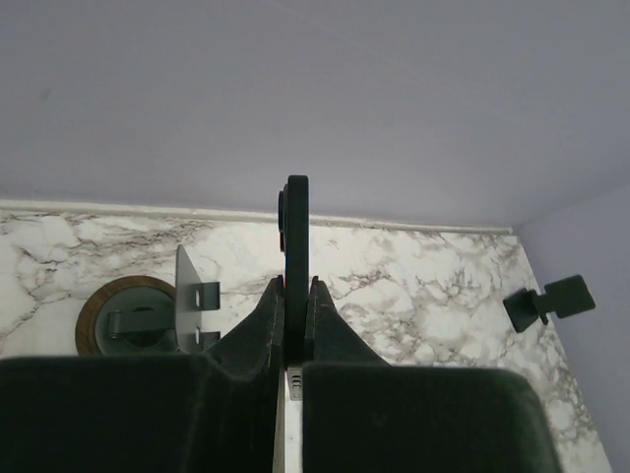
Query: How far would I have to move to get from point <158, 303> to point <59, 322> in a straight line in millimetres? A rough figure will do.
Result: roughly 73mm
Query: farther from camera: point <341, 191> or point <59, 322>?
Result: point <341, 191>
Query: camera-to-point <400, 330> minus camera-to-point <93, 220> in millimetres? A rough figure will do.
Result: roughly 197mm
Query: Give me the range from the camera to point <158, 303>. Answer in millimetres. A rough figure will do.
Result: roughly 330mm
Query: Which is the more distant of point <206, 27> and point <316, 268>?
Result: point <316, 268>
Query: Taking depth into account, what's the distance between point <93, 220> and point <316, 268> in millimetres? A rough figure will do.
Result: roughly 247mm
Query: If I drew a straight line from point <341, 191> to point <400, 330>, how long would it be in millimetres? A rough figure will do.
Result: roughly 212mm
